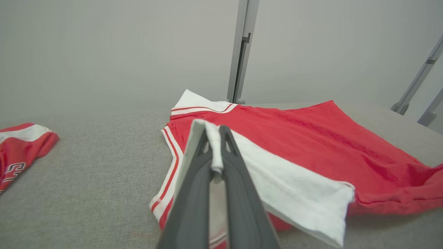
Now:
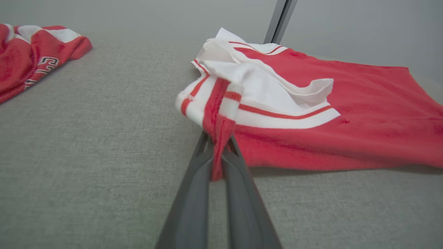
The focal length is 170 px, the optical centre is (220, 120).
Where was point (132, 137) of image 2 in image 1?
[92, 240]
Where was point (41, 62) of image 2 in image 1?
[8, 170]
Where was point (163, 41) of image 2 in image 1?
[128, 120]
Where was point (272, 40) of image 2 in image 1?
[235, 89]
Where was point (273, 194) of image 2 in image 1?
out of view
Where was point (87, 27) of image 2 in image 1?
[58, 101]
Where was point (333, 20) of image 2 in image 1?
[283, 66]
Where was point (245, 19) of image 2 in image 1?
[207, 76]
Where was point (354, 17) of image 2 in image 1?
[300, 61]
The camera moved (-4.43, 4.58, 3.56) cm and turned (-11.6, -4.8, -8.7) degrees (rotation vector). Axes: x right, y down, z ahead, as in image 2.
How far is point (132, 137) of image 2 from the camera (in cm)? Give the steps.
Same point in image 1: (92, 240)
Lens distortion: too large to triangulate
Depth: about 14.3 cm
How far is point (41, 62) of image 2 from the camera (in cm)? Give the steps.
Same point in image 1: (8, 170)
Lens distortion: too large to triangulate
Depth: about 17.5 cm
